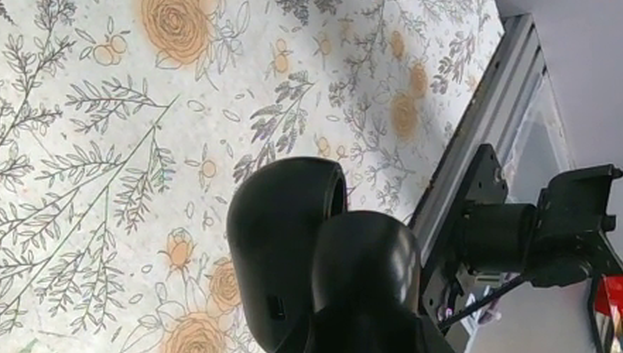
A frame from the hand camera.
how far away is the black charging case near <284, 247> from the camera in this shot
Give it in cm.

Around 13.6 centimetres.

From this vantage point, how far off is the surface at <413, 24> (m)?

Around 0.514 metres.

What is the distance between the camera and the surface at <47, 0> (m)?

Around 0.281 metres.

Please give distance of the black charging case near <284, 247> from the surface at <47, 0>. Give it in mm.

Around 200 millimetres.

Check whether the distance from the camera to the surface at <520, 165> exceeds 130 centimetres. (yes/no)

No.

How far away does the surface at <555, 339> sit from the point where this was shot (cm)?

Around 75.9 centimetres.

